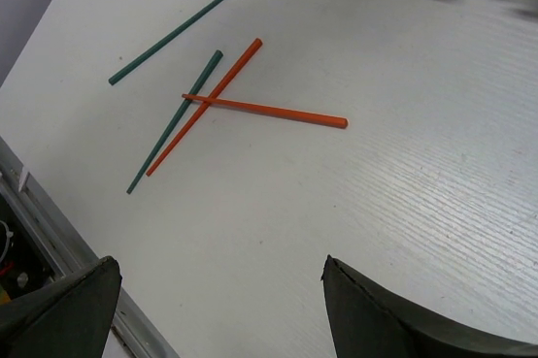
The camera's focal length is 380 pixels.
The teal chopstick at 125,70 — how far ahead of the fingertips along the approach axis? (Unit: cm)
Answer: 37.9
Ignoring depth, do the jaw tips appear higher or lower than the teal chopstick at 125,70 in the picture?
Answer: lower
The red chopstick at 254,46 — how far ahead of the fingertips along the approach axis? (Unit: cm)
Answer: 30.9
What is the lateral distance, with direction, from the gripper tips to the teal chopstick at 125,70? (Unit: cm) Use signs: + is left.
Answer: 14.0
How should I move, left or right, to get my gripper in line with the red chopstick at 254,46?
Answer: right
